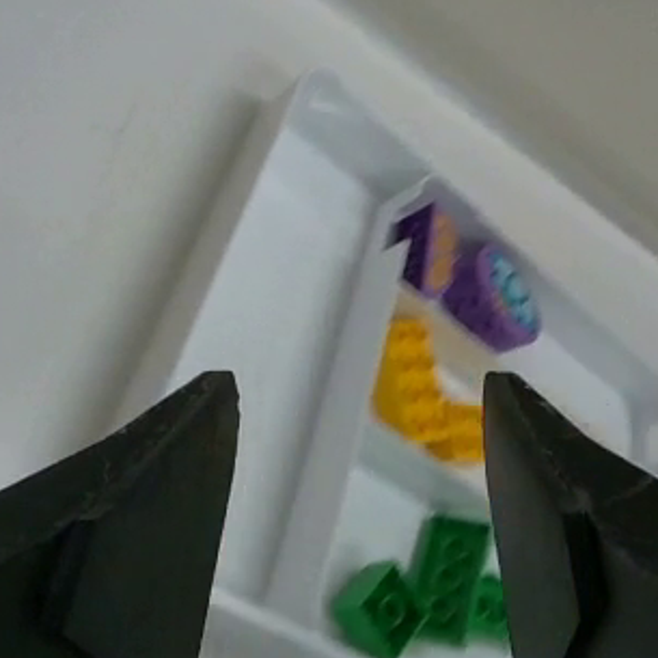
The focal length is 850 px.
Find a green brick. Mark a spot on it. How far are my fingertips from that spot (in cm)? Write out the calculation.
Where the fingertips would meet: pixel (370, 388), depth ≈ 14.9 cm
Green brick: pixel (378, 609), depth ≈ 36.4 cm
Ahead = object depth - fingertip depth = 36.4 - 14.9 = 21.5 cm
Right of the fingertips ≈ -0.5 cm
Down from the fingertips ≈ 11.9 cm
Total distance = √(ahead² + right² + down²) = √(21.5² + (-0.5)² + 11.9²) = 24.6 cm
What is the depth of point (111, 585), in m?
0.083
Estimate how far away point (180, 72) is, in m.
0.426
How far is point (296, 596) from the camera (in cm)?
33.9
